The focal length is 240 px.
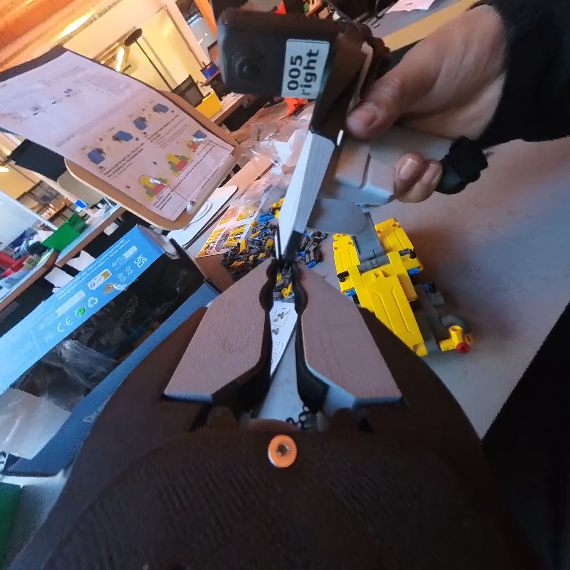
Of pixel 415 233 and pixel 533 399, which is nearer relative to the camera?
pixel 533 399

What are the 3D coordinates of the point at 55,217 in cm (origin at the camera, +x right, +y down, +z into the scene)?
(-477.8, -141.0, 496.9)

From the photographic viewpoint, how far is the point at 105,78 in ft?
1.77

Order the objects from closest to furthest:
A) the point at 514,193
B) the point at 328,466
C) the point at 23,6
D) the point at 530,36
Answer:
the point at 328,466, the point at 530,36, the point at 514,193, the point at 23,6

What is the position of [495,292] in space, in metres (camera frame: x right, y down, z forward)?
(0.167, 0.006, 0.190)

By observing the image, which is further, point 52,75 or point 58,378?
point 52,75

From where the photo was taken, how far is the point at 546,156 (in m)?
0.24

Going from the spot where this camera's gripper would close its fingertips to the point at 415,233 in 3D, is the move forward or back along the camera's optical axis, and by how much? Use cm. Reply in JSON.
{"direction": "forward", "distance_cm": 11.1}

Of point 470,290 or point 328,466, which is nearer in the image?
point 328,466

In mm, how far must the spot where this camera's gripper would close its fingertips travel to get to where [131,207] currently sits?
443

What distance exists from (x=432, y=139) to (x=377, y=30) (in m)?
0.67

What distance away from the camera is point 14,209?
15.898 ft

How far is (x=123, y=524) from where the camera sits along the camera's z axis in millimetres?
41

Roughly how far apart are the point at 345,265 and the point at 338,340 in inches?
6.79

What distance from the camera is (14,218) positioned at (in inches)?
191.43

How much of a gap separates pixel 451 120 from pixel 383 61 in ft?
0.20

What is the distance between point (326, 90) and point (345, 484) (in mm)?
155

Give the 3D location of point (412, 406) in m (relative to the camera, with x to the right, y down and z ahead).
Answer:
(0.033, 0.031, 0.062)

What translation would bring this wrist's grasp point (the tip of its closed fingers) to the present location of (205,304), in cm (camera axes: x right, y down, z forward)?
(-11.0, 4.1, 17.8)

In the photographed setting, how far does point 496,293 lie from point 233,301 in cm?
20.9

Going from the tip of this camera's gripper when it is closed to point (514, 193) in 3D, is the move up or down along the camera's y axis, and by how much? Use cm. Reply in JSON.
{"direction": "up", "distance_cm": 7.5}

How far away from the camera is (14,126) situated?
428mm

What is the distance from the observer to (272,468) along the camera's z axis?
48mm

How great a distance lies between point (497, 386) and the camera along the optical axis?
0.16 m

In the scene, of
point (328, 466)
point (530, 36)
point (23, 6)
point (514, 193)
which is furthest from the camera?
point (23, 6)

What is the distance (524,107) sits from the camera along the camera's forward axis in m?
0.15

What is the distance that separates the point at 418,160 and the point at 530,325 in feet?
0.46
